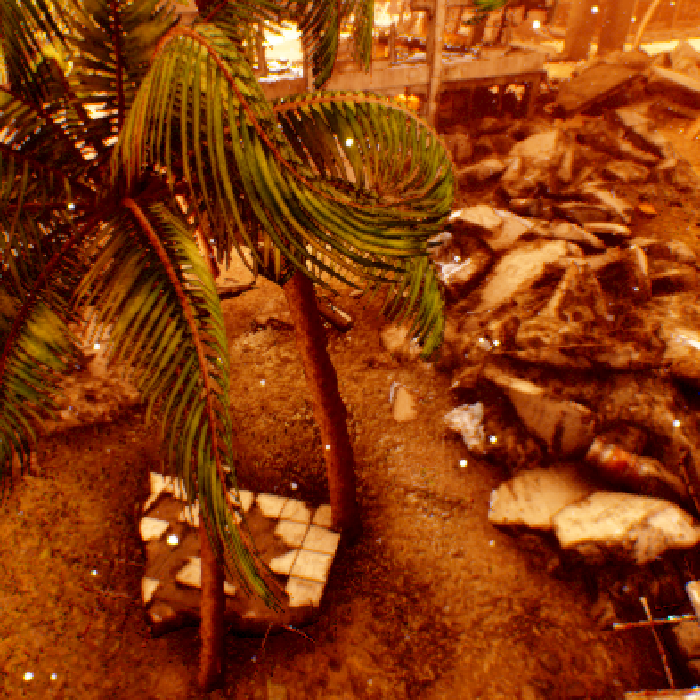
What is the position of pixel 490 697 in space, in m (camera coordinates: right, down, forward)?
(1.82, 4.53, 8.27)

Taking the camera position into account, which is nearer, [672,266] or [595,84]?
[672,266]

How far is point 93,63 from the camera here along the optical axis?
2.89m

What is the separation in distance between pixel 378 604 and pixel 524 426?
4.11 metres

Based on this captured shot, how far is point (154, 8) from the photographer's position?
288cm

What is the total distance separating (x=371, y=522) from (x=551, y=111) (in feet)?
78.7

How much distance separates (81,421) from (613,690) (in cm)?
1051

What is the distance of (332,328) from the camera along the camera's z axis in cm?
1465

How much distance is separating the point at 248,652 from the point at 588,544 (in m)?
5.16

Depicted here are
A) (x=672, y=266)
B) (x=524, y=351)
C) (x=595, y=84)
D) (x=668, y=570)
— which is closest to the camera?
(x=668, y=570)

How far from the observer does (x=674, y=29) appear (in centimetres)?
5297

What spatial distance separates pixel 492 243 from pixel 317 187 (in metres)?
14.8

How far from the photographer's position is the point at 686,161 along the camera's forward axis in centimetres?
2268

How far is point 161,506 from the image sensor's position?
10.2 meters

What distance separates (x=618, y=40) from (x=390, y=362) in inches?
1455

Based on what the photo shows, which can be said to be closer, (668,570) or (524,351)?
(668,570)

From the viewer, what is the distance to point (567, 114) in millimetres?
24389

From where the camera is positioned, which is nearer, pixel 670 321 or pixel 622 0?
pixel 670 321

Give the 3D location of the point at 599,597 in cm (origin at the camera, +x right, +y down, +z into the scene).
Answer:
(360, 354, 906)

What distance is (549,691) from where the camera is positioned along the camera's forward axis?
8411mm

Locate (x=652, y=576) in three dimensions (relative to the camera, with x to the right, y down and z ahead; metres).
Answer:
(4.38, 3.23, 9.09)

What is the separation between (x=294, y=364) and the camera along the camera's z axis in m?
13.7

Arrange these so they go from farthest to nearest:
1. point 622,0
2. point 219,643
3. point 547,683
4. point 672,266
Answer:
1. point 622,0
2. point 672,266
3. point 547,683
4. point 219,643
